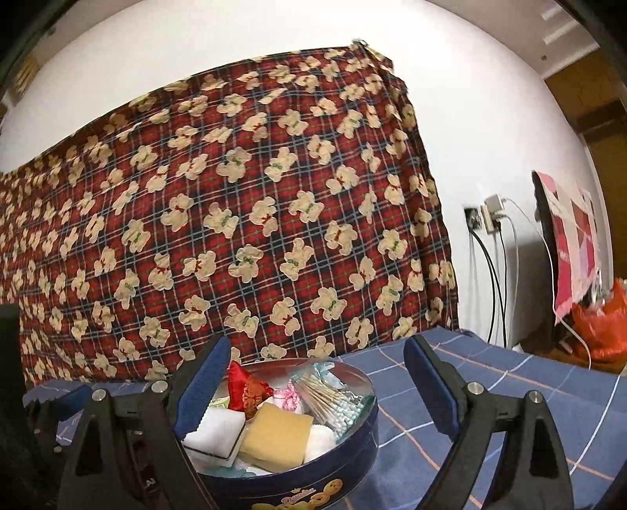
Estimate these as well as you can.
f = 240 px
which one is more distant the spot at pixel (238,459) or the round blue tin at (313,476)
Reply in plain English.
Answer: Of the spot at pixel (238,459) and the round blue tin at (313,476), the one sitting further away is the spot at pixel (238,459).
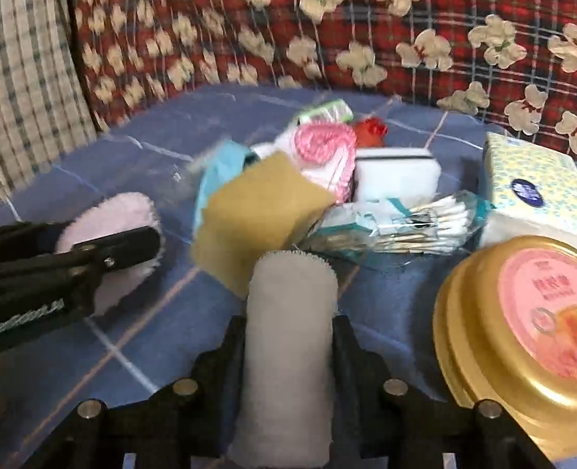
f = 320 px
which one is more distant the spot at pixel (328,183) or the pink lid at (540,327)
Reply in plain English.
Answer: Of the spot at pixel (328,183) and the pink lid at (540,327), the one sitting further away is the spot at pixel (328,183).
